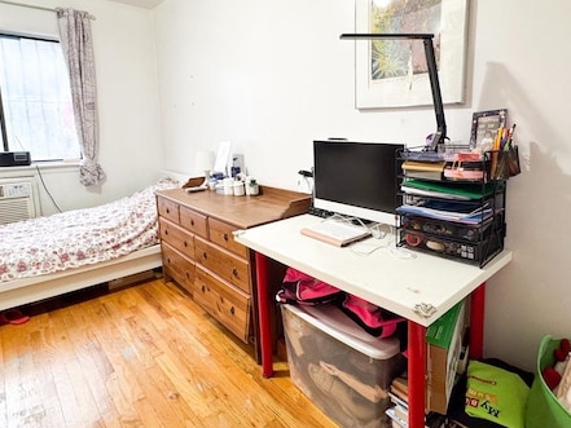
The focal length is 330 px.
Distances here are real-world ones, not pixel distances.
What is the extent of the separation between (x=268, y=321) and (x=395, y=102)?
1.20 metres

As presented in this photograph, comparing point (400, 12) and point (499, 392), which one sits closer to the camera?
point (499, 392)

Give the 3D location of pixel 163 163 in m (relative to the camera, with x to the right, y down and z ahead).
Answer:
(-1.38, -0.62, 4.06)

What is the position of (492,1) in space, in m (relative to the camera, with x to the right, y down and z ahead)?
(0.77, -0.79, 1.04)

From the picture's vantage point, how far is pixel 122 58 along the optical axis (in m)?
3.61

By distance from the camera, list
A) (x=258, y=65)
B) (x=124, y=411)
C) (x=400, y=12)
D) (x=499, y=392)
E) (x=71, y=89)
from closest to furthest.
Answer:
(x=499, y=392), (x=400, y=12), (x=124, y=411), (x=258, y=65), (x=71, y=89)

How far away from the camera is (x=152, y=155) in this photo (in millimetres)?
4000

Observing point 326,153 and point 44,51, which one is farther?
point 44,51

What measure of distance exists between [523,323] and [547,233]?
379 millimetres

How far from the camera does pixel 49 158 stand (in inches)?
142

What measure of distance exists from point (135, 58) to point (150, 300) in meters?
2.62

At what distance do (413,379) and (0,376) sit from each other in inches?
81.7

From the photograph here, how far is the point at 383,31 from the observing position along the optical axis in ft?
4.58

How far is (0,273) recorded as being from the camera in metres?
2.38

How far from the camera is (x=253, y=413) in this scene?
1.55 meters

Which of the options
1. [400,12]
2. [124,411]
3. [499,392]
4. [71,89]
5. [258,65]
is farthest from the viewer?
[71,89]

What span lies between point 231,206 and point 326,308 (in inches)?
37.5

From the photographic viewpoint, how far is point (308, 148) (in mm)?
2000

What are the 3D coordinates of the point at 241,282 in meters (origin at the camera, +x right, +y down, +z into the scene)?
(-0.20, 0.33, 1.76)

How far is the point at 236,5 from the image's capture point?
237 cm

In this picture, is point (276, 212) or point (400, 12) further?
point (276, 212)

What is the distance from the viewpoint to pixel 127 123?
3772 millimetres

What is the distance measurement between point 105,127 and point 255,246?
9.78 ft
